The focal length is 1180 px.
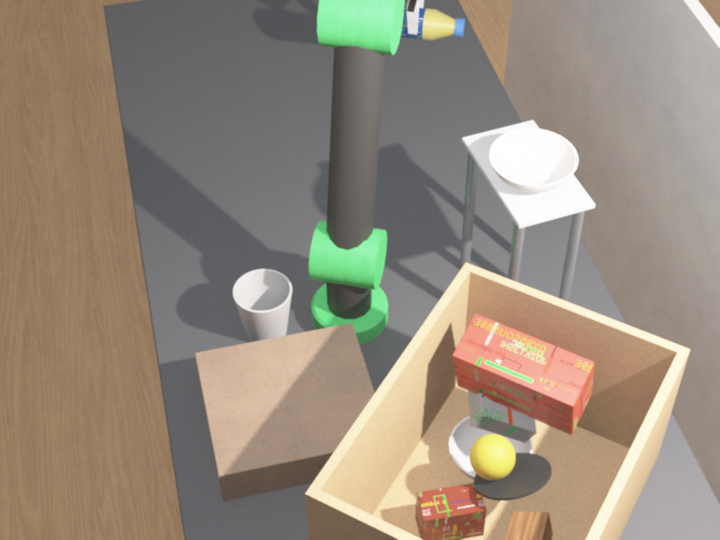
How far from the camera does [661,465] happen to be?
1574 millimetres

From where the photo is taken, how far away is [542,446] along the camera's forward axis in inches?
62.73

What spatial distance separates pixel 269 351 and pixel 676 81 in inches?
30.21

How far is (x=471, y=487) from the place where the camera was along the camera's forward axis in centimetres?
148.0

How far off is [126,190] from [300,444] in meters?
1.699

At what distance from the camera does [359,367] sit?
1.617 metres

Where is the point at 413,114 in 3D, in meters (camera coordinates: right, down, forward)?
(0.093, -0.273, 2.085)

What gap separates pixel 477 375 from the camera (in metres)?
1.479

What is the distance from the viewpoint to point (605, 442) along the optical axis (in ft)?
5.240

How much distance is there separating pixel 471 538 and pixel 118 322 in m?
1.473

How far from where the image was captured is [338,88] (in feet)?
4.949

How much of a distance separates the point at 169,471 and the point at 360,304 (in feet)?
3.155

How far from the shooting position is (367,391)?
1588mm

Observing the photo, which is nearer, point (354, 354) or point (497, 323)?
point (497, 323)

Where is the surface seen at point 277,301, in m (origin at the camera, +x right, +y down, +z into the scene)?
(-0.121, 0.046, 1.734)

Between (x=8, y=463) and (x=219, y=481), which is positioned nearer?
(x=219, y=481)
